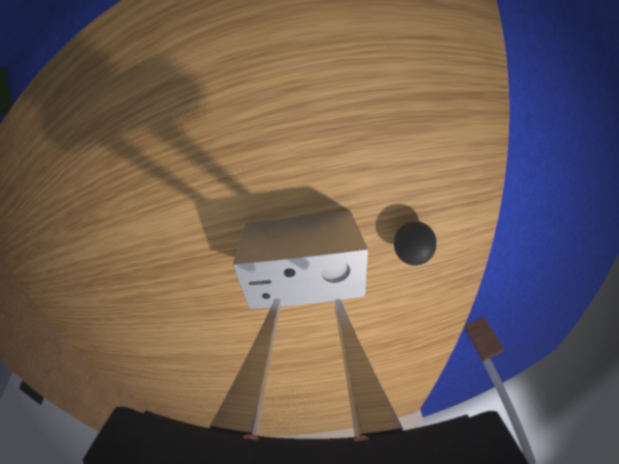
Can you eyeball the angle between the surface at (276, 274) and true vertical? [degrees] 90 degrees
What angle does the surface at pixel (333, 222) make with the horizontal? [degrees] 90 degrees
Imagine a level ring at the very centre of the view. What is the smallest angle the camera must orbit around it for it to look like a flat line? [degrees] 58 degrees
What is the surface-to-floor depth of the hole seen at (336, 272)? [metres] 0.004 m
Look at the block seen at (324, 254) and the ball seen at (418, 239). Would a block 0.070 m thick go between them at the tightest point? no
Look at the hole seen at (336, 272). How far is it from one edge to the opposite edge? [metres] 0.022 m
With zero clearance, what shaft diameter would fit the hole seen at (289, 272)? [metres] 0.009 m
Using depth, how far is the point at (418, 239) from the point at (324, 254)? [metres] 0.090 m
